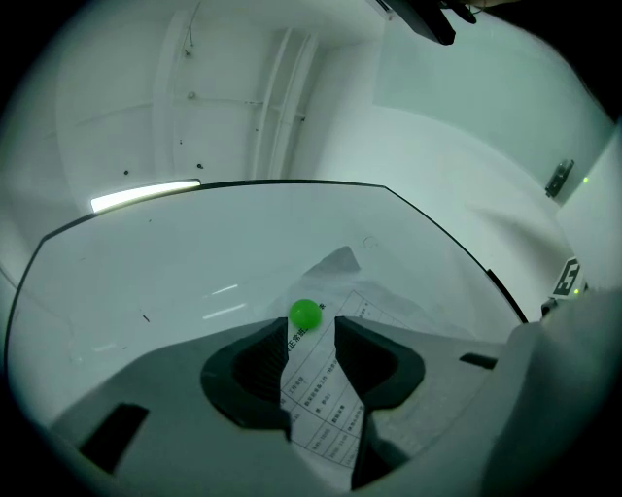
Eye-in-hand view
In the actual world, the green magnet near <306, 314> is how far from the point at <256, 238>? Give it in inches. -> Around 4.9 inches
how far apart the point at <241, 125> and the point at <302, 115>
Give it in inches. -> Around 33.8 inches
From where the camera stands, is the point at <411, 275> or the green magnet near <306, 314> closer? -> The green magnet near <306, 314>
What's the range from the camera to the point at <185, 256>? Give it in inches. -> Around 5.8 inches
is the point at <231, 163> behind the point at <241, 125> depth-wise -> Yes
